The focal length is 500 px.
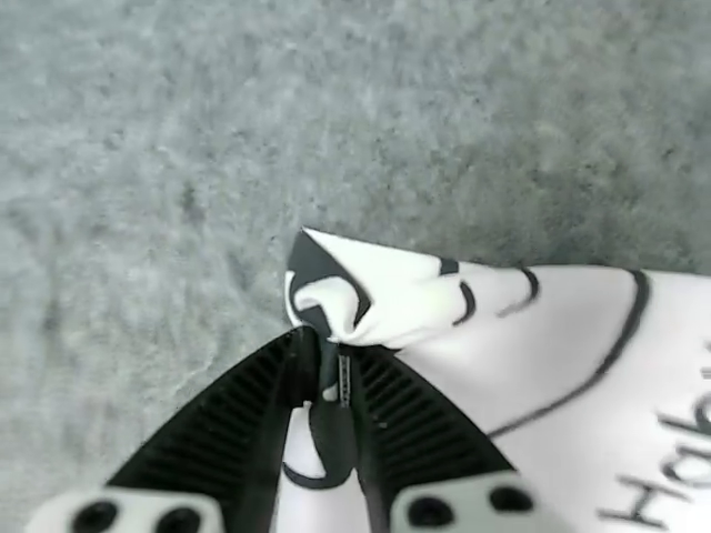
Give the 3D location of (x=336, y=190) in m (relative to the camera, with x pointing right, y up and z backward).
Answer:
(-0.001, 0.016, -0.110)

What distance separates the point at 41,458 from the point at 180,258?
0.246 feet

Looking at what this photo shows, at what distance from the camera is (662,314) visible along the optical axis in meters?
0.12

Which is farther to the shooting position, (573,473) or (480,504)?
(573,473)

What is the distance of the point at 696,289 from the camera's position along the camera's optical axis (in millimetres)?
118

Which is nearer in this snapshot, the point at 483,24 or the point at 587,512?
the point at 483,24

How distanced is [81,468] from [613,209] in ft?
0.50

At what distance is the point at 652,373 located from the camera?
5.07 inches

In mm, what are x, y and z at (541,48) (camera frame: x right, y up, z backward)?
(39, 42, -99)

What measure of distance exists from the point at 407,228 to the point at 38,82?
81 millimetres

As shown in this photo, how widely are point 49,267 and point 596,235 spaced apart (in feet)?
0.41

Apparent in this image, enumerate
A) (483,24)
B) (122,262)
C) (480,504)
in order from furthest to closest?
(122,262)
(483,24)
(480,504)

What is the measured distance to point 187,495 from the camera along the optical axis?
7.9 centimetres

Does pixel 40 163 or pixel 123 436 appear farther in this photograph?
pixel 123 436

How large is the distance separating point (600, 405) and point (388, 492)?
0.08 meters

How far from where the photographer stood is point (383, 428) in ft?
0.31

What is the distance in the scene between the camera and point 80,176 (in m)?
0.11

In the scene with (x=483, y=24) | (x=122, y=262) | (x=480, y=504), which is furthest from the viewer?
(x=122, y=262)

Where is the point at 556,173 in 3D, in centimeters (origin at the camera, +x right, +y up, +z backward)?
(4.6, 1.9, -10.9)

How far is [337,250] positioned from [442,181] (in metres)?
0.03

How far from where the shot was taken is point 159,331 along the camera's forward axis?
0.12 metres

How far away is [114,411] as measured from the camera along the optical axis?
13.4cm

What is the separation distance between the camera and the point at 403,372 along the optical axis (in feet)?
0.37
